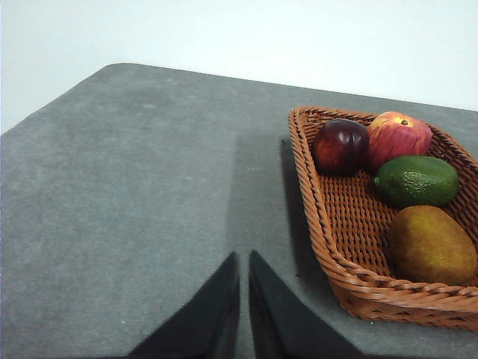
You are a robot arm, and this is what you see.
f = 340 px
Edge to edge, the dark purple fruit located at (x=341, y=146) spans 2.4 inches.
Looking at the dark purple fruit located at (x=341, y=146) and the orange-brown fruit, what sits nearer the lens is the orange-brown fruit.
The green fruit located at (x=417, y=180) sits 13.0 inches from the camera.
